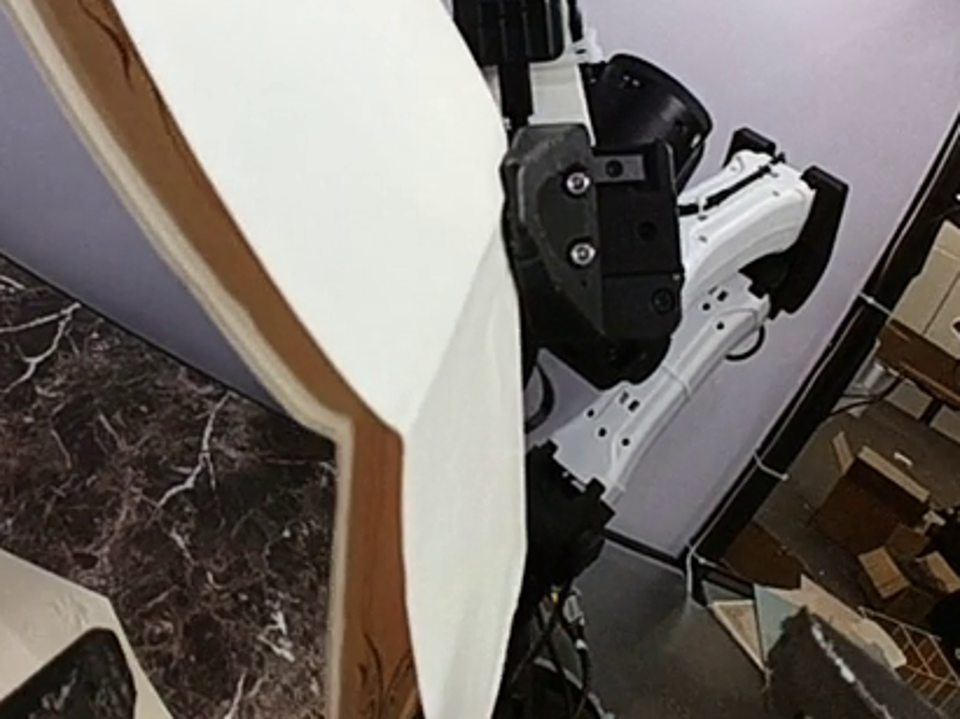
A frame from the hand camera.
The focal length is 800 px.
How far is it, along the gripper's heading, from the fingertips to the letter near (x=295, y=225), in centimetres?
1.9 centimetres
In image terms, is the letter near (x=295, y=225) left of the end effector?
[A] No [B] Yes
B
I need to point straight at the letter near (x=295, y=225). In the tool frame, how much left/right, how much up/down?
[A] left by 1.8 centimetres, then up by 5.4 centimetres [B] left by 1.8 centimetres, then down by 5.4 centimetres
A
